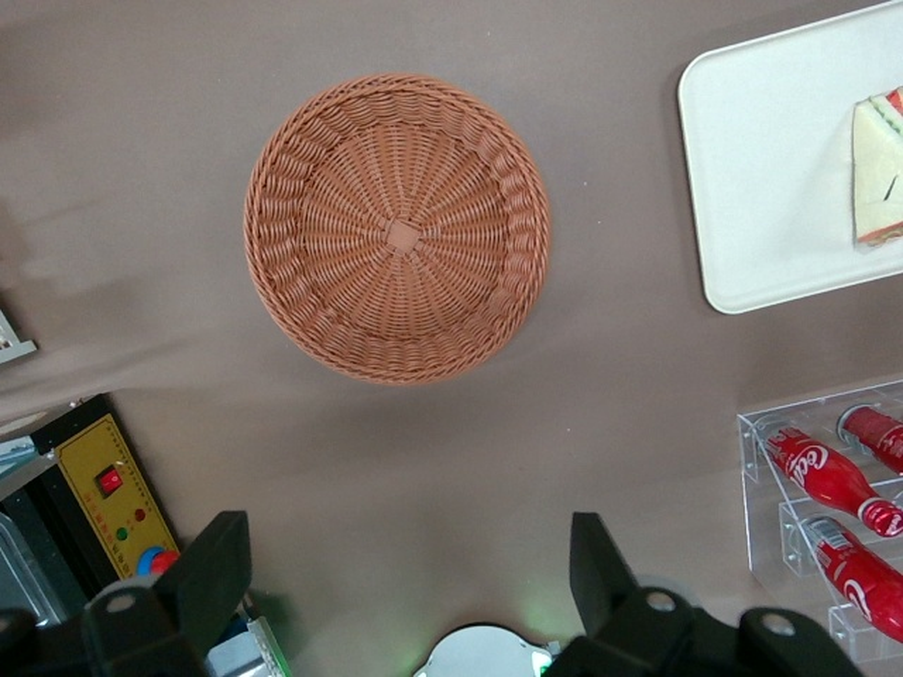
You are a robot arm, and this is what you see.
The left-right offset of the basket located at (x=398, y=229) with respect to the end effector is 4.3 cm left.
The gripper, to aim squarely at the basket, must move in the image up.
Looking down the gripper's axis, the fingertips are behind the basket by 41.7 cm.
